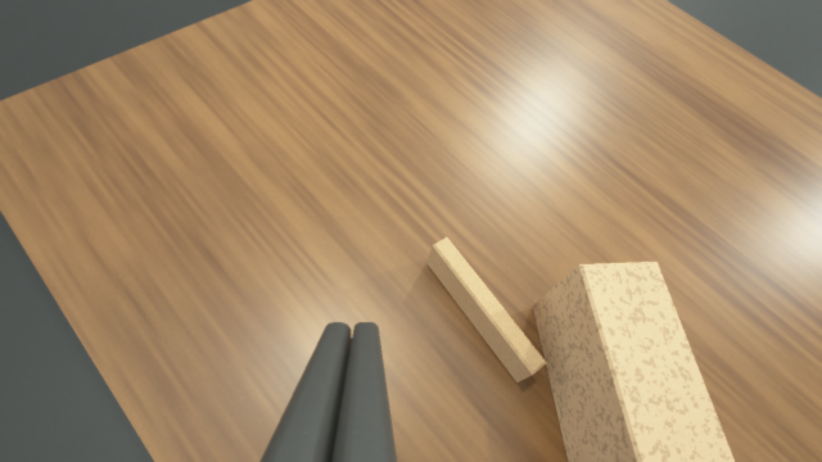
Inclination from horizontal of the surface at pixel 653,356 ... 0 deg
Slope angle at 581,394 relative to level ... 90 deg
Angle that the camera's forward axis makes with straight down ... 29 deg
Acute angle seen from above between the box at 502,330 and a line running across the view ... 55 deg
